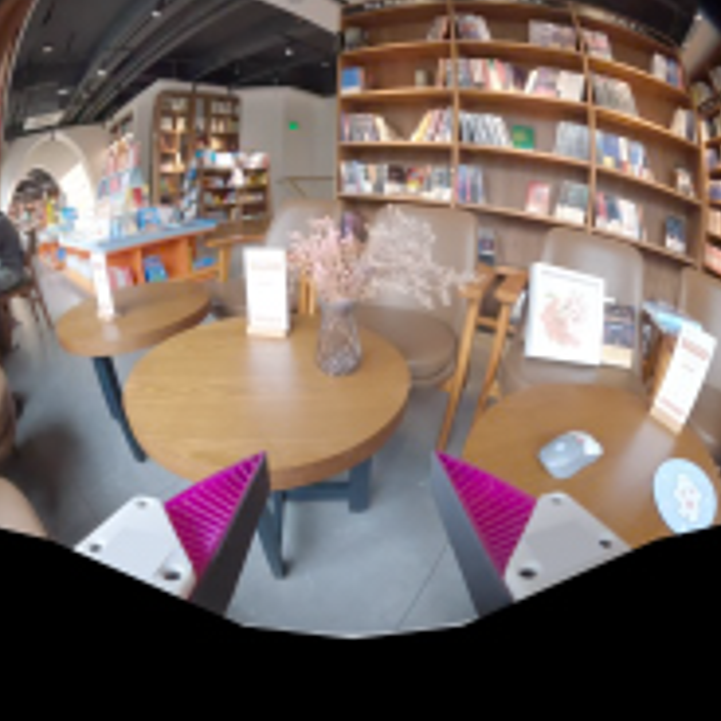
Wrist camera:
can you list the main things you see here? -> there are round wooden tables, chairs, a vase of dried flowers, white stand-up signs, a computer mouse, a framed picture and shelves full of books.
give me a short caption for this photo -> a gripper reaching toward café-style tables in front of tall bookshelves.
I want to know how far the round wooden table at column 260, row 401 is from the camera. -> I'd say 59.1 cm.
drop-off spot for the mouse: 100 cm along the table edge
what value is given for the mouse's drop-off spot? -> 100 cm
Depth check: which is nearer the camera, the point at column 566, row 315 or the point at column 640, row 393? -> The point at column 640, row 393, by the look of it.
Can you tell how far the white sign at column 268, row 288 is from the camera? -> The white sign at column 268, row 288 sits about 79.1 cm away.
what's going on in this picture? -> it's a view from a gripper with pink ribbed fingers facing round wooden tables and chairs in what looks like a bookshop or reading area.
